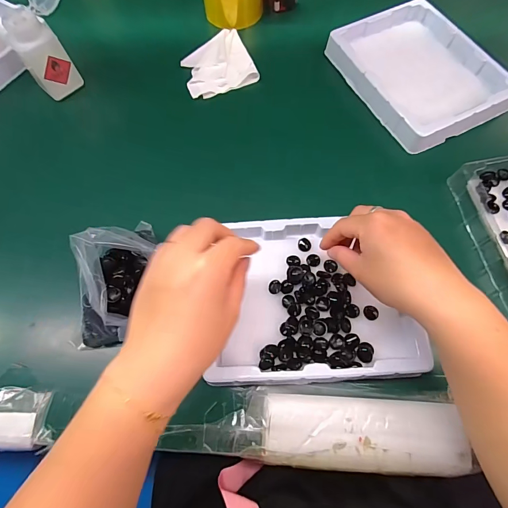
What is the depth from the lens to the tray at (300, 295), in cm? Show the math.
Edges: (208, 369), (433, 369)
True size across the line of sight ≈ 24.0 cm
Size in the image = 433 - 208 = 225 px
Focal length ≈ 330 px
Distance from the camera = focal length * true size / size in the image = 330 * 24.0 / 225 = 35.2 cm
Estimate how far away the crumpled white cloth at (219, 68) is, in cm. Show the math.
Edges: (186, 86), (249, 54)
True size across the line of sight ≈ 10.8 cm
Size in the image = sqrt((249 - 186)^2 + (86 - 54)^2) = 71 px
Distance from the camera = focal length * true size / size in the image = 330 * 10.8 / 71 = 50.2 cm
